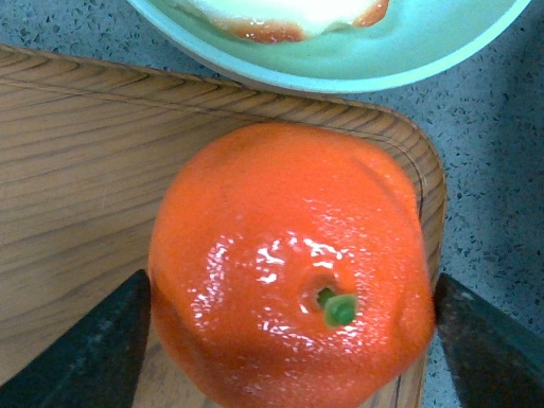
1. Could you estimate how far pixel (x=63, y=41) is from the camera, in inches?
5.6 in
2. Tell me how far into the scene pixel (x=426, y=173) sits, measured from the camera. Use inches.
6.0 in
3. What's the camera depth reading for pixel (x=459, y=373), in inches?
3.6 in
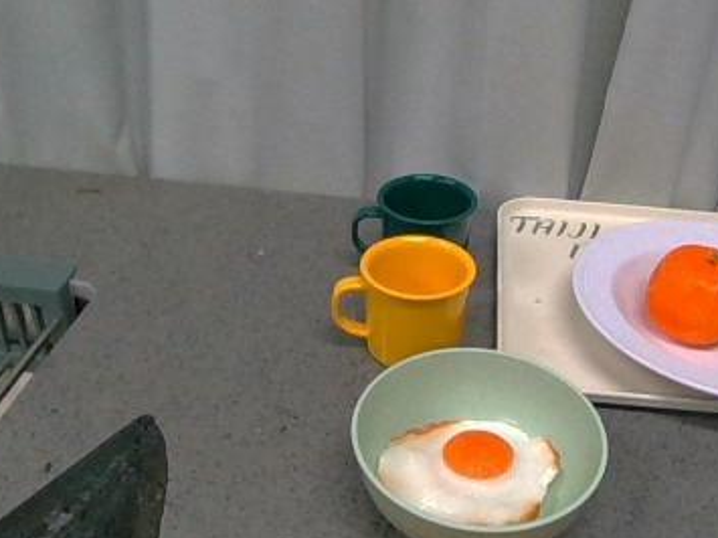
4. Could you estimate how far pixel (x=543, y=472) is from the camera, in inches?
17.3 in
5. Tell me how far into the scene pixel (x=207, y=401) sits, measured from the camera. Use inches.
20.6 in
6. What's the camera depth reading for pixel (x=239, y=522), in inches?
17.2 in
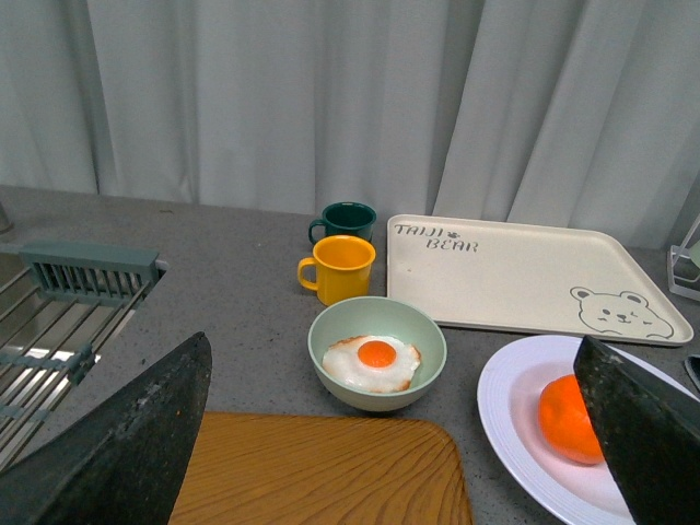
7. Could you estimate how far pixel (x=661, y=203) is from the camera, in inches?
26.8 in
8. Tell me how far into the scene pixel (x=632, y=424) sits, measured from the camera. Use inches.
3.2 in
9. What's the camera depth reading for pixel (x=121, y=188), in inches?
30.6 in
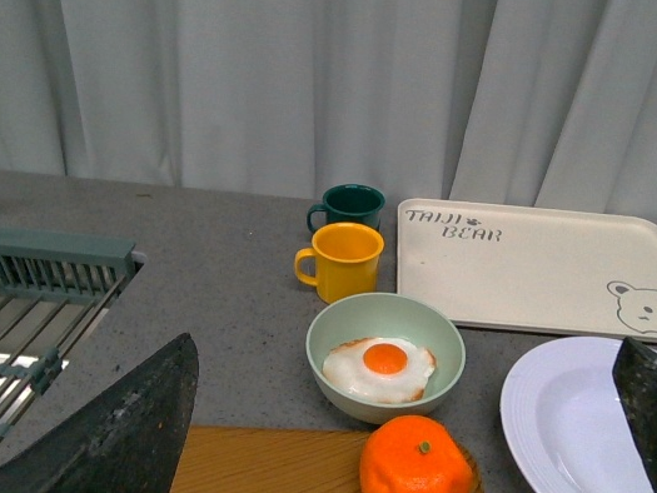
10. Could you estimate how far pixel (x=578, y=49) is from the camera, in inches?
24.1 in
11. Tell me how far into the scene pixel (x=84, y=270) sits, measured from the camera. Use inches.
25.4 in
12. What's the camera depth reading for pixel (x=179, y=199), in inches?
29.9 in
